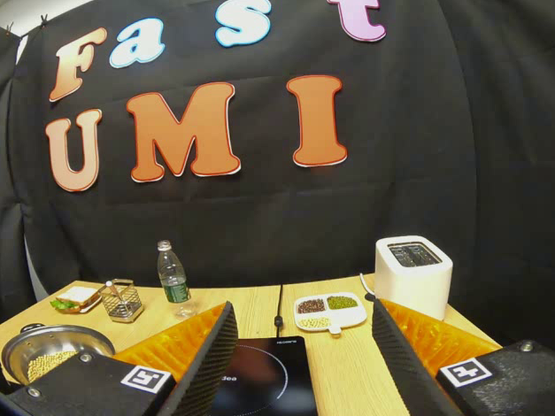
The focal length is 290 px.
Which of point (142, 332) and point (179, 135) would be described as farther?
point (179, 135)

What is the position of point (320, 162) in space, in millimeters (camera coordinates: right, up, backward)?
(126, 150, -811)

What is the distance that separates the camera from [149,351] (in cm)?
9.3

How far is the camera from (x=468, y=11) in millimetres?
616

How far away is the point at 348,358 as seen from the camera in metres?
0.42

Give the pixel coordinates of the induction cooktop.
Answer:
[261,410]

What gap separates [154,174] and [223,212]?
0.860 feet

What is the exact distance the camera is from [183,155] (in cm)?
82.1

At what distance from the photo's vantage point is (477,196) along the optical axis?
0.80 metres

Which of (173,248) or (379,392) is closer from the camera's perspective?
(379,392)

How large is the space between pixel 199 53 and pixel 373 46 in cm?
57.0

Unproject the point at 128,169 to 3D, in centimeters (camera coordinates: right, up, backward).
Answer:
(-49.1, 13.1, -83.6)

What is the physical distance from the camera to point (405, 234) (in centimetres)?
83.2

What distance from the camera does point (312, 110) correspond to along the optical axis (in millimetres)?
787

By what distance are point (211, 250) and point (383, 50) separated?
3.018 feet

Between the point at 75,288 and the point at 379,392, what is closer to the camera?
the point at 379,392

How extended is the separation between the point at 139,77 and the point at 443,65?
104.6 cm

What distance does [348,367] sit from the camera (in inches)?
15.55
